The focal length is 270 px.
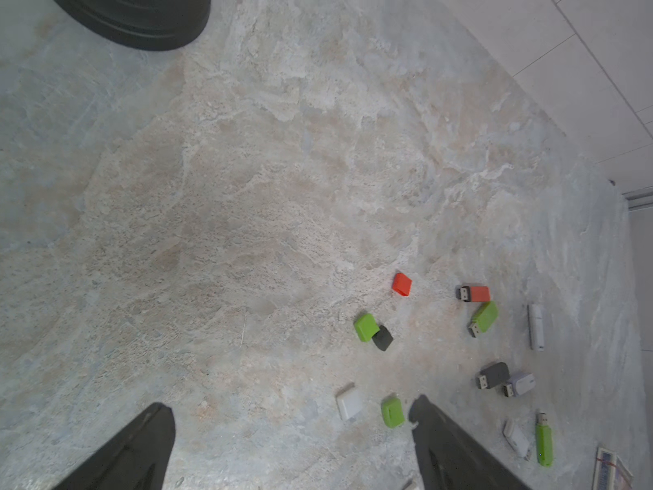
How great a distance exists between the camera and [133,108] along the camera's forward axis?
0.557 feet

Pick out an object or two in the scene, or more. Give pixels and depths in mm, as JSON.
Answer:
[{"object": "green cover", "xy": [392, 411], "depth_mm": 236}]

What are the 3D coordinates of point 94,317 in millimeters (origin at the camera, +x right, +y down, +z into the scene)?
(-132, 38, 139)

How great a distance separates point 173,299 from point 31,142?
11.3cm

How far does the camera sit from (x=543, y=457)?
34.6 centimetres

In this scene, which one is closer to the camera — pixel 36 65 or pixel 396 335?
pixel 36 65

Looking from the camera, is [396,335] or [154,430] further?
[396,335]

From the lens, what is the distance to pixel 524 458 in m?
0.332

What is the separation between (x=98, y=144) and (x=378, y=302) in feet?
0.785

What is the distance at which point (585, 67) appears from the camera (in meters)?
0.476

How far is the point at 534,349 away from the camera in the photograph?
0.381 metres

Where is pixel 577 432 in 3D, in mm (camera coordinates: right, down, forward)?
(343, 243, 411)

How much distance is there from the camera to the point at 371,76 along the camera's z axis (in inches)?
11.86

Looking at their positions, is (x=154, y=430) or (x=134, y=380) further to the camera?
(x=134, y=380)

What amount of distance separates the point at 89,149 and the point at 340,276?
0.194 meters

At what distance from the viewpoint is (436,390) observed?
0.277 metres

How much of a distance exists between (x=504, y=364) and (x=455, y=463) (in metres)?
0.325

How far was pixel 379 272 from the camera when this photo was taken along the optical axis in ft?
0.867
